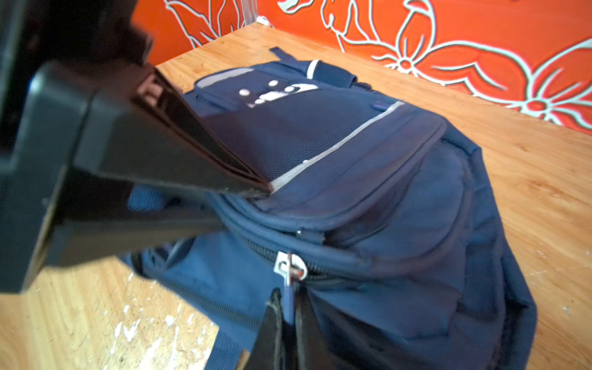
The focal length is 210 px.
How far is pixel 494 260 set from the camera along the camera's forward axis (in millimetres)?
177

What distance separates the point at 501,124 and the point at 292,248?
1.434ft

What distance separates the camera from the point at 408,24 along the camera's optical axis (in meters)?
0.421

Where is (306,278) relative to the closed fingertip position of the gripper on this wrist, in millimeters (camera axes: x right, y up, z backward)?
(9, 6, -5)

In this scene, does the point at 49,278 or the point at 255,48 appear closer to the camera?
the point at 49,278

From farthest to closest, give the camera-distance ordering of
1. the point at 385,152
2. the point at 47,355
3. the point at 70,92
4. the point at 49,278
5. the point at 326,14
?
the point at 326,14, the point at 49,278, the point at 47,355, the point at 385,152, the point at 70,92

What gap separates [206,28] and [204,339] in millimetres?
723

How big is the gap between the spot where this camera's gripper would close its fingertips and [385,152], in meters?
0.117

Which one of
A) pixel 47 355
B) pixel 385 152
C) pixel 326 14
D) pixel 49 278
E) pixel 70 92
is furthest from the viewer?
pixel 326 14

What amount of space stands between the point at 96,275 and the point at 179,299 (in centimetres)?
10.7

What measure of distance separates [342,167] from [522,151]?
351 millimetres

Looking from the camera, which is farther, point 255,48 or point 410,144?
point 255,48

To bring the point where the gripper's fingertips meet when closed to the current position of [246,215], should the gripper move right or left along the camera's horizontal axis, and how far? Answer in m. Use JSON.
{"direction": "left", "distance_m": 0.022}

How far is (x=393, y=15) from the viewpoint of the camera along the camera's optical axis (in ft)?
1.411

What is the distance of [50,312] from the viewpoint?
21.2cm

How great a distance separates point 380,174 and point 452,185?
2.87 inches

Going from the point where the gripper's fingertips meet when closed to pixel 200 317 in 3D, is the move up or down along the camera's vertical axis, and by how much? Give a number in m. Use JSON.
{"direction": "down", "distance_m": 0.077}

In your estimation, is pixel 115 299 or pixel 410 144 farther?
pixel 115 299

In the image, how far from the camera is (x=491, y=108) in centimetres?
36.3

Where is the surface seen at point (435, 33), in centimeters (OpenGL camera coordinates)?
(28.6, 26.4, -40.1)

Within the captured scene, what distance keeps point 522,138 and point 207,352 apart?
49.9 centimetres

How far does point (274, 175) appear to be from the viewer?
5.07 inches

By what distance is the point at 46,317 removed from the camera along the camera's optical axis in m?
0.210

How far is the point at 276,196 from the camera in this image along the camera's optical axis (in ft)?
0.381

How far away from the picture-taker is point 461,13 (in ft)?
1.190

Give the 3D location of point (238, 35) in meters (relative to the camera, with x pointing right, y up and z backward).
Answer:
(-0.150, 0.398, -0.614)

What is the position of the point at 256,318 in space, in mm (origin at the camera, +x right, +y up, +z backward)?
(-21, -84, -132)
